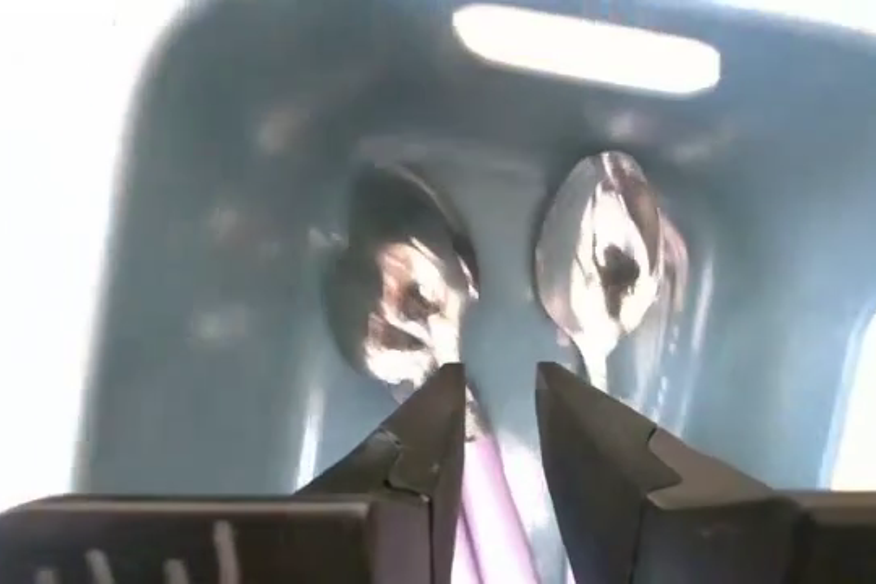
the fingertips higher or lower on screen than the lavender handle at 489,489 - Higher.
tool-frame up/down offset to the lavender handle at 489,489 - 5 cm down.
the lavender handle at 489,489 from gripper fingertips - 5 cm.
